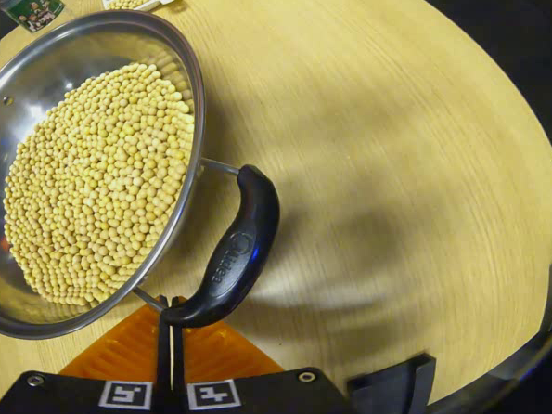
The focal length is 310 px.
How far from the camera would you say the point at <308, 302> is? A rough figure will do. 16 centimetres
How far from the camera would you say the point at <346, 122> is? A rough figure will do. 18 centimetres
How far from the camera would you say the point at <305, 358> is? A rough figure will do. 15 centimetres
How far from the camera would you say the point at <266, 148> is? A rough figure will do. 18 centimetres
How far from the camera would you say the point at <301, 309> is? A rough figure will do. 16 centimetres
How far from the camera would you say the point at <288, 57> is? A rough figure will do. 20 centimetres
